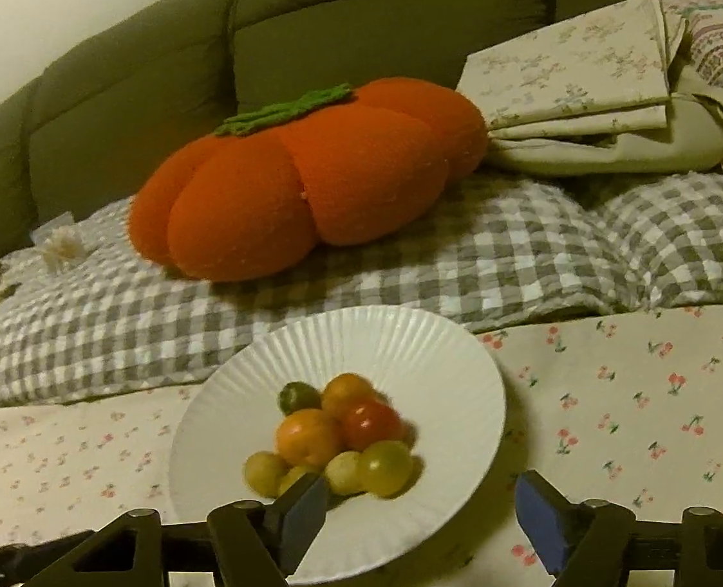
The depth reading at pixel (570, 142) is 47 cm.
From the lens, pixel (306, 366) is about 35 cm away.
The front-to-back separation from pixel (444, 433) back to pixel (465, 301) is 9 cm.
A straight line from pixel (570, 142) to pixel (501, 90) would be 12 cm long.
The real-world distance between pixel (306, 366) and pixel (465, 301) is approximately 13 cm.
